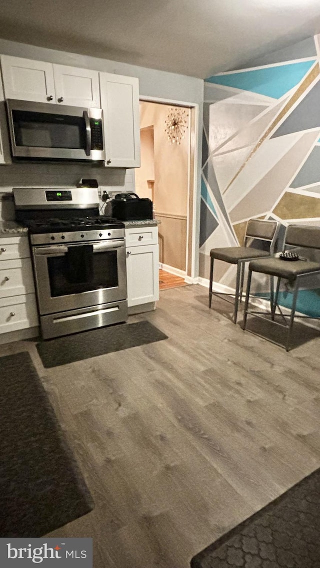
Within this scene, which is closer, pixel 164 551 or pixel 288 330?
pixel 164 551

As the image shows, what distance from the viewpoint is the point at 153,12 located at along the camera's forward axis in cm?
230

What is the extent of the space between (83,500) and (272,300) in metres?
2.30

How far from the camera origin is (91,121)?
282 cm

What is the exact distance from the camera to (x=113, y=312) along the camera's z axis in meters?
2.98

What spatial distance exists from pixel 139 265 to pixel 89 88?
5.19 ft

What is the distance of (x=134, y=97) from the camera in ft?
9.93

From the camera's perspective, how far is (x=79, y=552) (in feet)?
3.70

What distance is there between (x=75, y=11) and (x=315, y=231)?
7.86 feet

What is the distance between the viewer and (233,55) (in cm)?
304

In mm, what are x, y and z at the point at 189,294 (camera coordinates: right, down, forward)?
(350, 127, 3875)

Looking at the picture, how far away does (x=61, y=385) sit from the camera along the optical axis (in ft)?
6.89

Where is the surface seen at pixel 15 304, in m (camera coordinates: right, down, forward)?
(-1.15, 0.16, 2.60)

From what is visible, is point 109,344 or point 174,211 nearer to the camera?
point 109,344

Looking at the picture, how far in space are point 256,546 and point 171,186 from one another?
160 inches

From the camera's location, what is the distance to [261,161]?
126 inches

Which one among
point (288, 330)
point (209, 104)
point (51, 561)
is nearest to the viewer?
point (51, 561)

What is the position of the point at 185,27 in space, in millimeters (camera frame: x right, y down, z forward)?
(197, -1963, 2516)

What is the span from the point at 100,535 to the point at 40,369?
1300 millimetres

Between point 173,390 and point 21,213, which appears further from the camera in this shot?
point 21,213

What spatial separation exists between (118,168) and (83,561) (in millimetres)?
3093

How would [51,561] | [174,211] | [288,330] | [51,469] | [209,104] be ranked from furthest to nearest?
1. [174,211]
2. [209,104]
3. [288,330]
4. [51,469]
5. [51,561]

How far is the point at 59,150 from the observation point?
8.99ft
